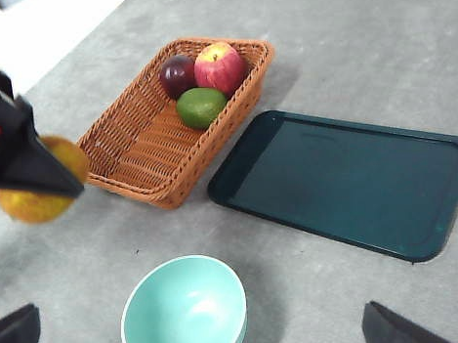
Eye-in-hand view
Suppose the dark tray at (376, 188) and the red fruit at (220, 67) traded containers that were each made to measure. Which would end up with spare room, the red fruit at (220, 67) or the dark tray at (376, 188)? the red fruit
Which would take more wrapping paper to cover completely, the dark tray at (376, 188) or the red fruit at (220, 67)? the dark tray
